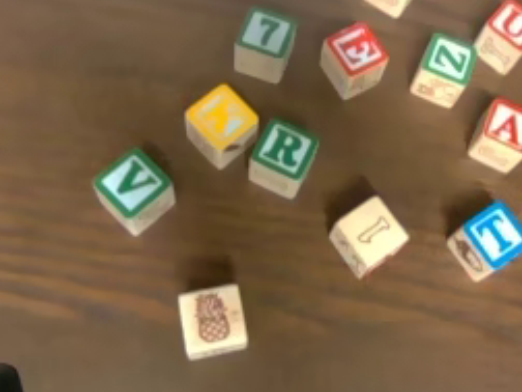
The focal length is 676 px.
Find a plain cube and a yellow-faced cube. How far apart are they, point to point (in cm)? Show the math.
Plain cube: at (212, 320), depth ≈ 33.2 cm
Yellow-faced cube: at (220, 121), depth ≈ 37.3 cm
Difference in the image plane ≈ 10.1 cm
Depth difference = 37.3 − 33.2 = 4.1 cm
Total distance = √(difference in the image plane² + depth difference²) = √(10.1² + 4.1²) = 10.9 cm
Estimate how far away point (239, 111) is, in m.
0.377
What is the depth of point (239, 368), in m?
0.355
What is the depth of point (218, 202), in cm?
38.7
